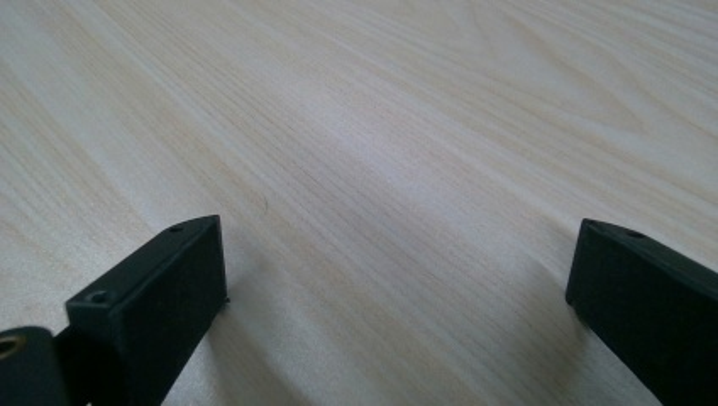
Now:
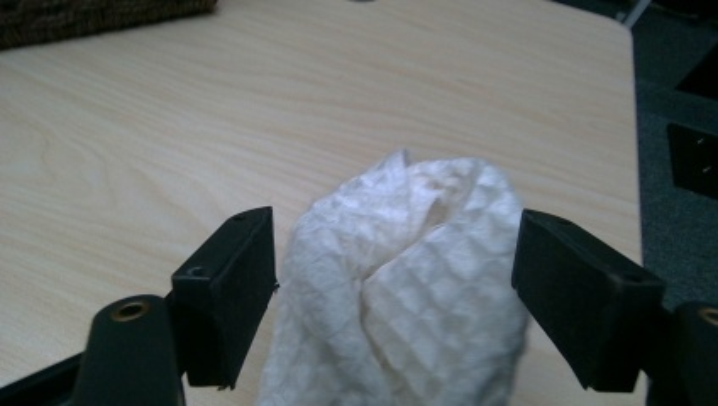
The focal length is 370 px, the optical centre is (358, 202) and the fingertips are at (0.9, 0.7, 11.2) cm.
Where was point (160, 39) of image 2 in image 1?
out of view
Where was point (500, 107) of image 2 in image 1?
out of view
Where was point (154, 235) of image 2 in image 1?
[557, 103]
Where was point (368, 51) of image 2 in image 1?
out of view
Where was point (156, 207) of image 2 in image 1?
[550, 67]
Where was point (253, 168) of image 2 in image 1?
[681, 46]
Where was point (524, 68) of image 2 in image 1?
out of view
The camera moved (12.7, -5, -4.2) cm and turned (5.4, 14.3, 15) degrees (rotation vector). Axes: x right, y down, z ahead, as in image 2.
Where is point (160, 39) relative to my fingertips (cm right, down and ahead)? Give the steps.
Match in image 1: out of view, so can't triangulate
Depth ≈ 27.2 cm
Right of the camera ≈ -14.8 cm
Down from the camera ≈ -12.2 cm
Offset = (right, down, depth) - fingertips = (-14.8, -12.2, 27.2) - (0.9, 0.7, 11.2) = (-15.7, -12.9, 16.0) cm
Between the fingers? no
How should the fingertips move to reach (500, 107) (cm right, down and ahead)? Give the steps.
Match in image 1: out of view, so can't triangulate
Depth ≈ 26.3 cm
Right of the camera = (x - centre x) * depth / focal length = (500 - 358) * 26.3 / 370 = 10.1 cm
Down from the camera = (y - centre y) * depth / focal length = (107 - 202) * 26.3 / 370 = -6.8 cm
Offset = (right, down, depth) - fingertips = (10.1, -6.8, 26.3) - (0.9, 0.7, 11.2) = (9.2, -7.5, 15.1) cm
Between the fingers? no
